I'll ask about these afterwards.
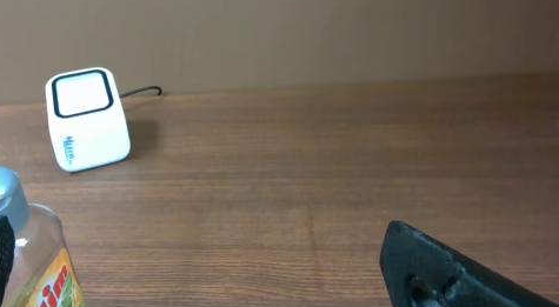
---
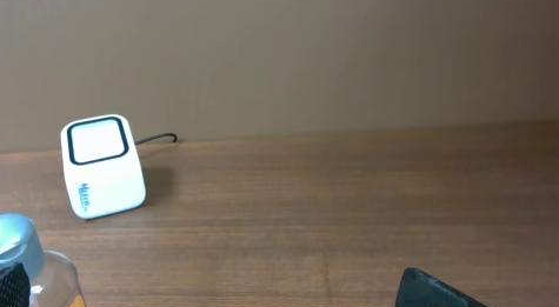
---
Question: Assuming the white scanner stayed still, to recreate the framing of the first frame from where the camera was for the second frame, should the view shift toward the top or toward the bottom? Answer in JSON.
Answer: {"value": "toward the bottom"}

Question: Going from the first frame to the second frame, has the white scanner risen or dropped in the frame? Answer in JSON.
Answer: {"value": "dropped"}

